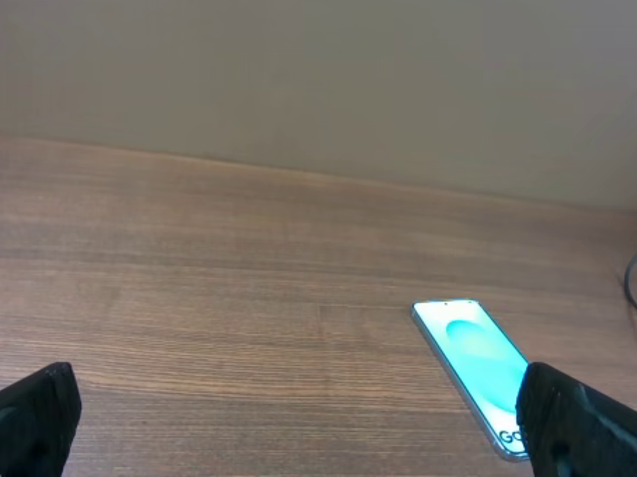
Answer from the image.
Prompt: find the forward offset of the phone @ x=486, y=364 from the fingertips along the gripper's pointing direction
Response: 19.7 cm.

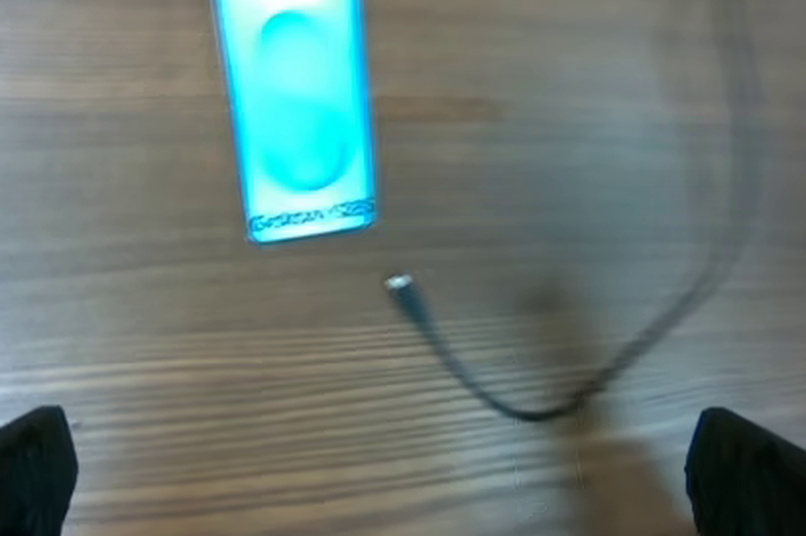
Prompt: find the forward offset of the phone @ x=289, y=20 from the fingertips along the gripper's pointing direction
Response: 26.0 cm.

